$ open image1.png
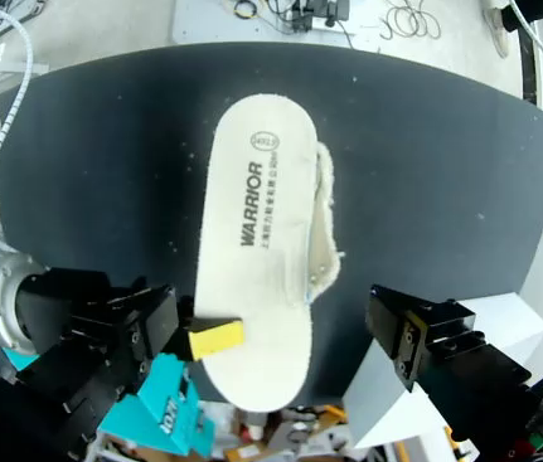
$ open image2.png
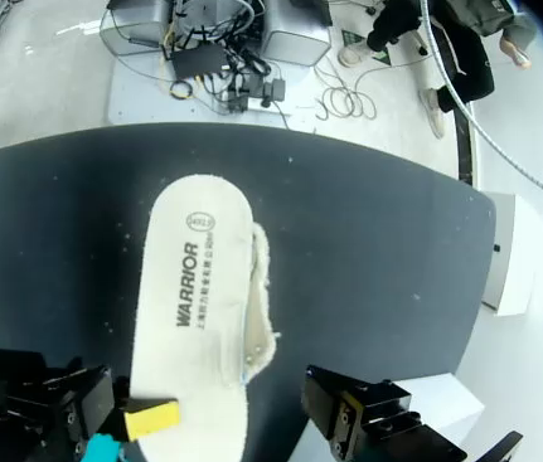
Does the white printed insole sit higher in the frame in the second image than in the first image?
no
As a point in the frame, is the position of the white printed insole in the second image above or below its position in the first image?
below
